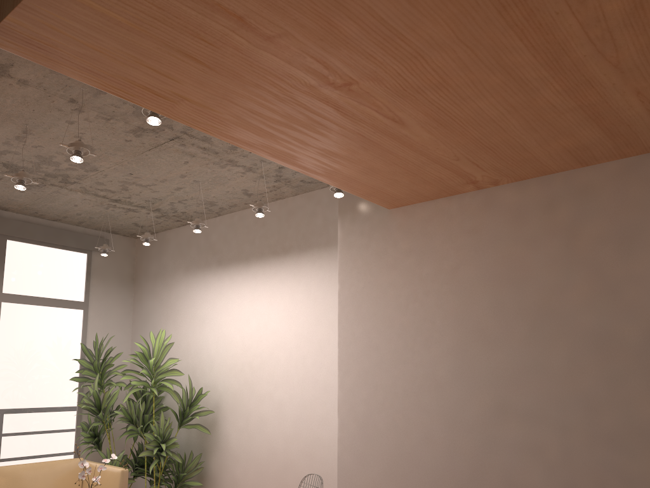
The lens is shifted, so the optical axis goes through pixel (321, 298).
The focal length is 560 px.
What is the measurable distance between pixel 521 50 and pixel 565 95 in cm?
44

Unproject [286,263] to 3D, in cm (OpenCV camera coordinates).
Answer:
(-34, -35, 553)

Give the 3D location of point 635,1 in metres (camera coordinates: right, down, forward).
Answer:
(0.97, -0.92, 1.74)

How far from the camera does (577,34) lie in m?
1.91

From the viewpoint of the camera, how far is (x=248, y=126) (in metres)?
2.64

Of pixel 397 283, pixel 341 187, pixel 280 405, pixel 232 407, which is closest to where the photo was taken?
pixel 341 187

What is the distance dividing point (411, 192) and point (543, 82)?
1.39m

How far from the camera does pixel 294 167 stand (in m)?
3.15

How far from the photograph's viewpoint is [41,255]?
6.41 metres

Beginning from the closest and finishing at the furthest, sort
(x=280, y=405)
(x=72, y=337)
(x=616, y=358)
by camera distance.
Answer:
(x=616, y=358) → (x=280, y=405) → (x=72, y=337)

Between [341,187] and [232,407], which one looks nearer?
[341,187]

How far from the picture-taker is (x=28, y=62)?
321cm

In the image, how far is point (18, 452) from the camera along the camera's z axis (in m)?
6.05

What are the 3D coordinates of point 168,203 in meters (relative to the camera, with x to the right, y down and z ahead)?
(-1.59, -0.99, 5.84)

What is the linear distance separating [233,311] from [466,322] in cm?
310

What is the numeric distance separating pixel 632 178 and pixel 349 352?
6.75 ft

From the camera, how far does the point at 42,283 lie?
21.0 ft

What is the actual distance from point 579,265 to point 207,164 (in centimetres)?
307

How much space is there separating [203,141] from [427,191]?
1810 mm

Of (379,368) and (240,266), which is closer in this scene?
(379,368)

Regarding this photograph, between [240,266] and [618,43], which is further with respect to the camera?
[240,266]

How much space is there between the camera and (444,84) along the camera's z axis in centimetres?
224

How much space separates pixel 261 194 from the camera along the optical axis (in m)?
5.51
